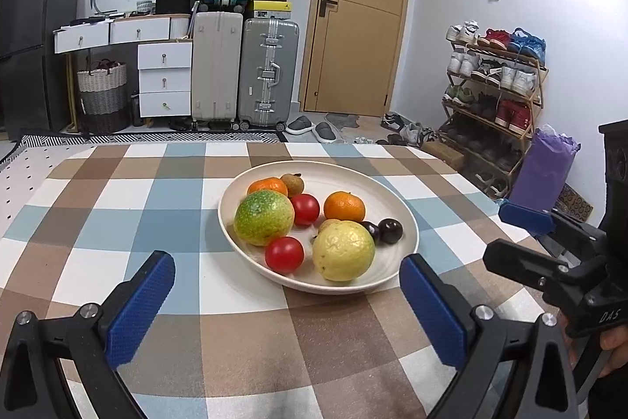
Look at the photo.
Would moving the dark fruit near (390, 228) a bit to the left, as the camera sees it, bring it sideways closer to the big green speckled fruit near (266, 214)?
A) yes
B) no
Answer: A
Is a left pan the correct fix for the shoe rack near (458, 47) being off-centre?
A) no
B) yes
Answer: A
